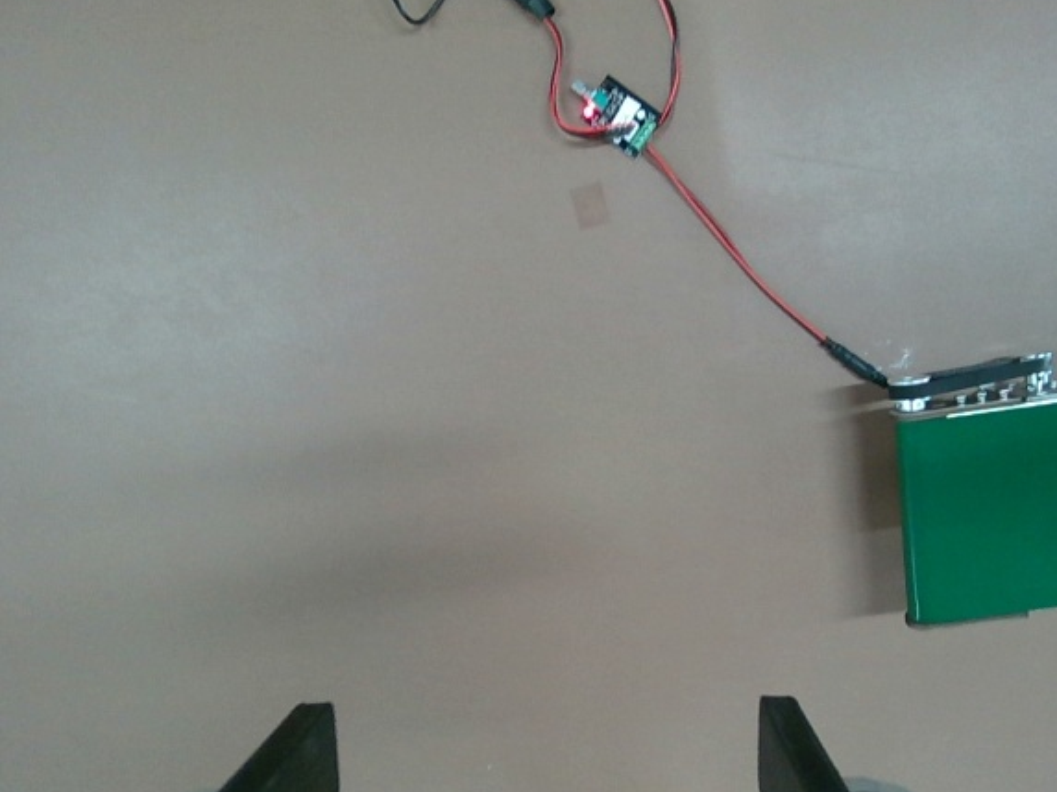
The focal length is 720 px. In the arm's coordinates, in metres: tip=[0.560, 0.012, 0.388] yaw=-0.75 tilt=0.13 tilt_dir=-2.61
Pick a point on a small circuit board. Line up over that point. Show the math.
Small circuit board: pixel (610, 106)
Going straight down, the gripper lands at: (602, 416)
Offset right in the picture ≈ 0.009 m
Offset up in the picture ≈ 0.222 m
Picture right, in the arm's axes = (cos(yaw), sin(yaw)) = (cos(-0.75), sin(-0.75)) = (0.732, -0.682)
Picture up, in the arm's axes = (-sin(yaw), cos(yaw)) = (0.682, 0.732)
Move = offset right * picture right + offset up * picture up = 0.009 * (0.732, -0.682) + 0.222 * (0.682, 0.732) = (0.158, 0.156) m
Goal = tip + move = (0.560, 0.012) + (0.158, 0.156) = (0.718, 0.168) m
Length of the move = sqrt(0.158^2 + 0.156^2) = 0.222 m
Already lined up (within 0.02 m)? 0.222 >= 0.02, so no
